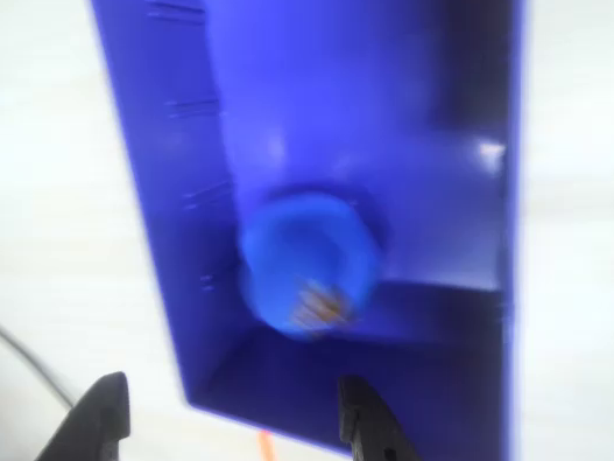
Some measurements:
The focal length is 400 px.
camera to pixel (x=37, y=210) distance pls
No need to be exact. 27 cm.
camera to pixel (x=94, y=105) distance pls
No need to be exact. 24 cm.
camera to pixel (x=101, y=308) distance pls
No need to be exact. 26 cm.
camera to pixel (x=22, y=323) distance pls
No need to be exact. 30 cm.
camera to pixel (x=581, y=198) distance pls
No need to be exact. 15 cm.
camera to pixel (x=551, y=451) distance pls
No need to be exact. 16 cm.
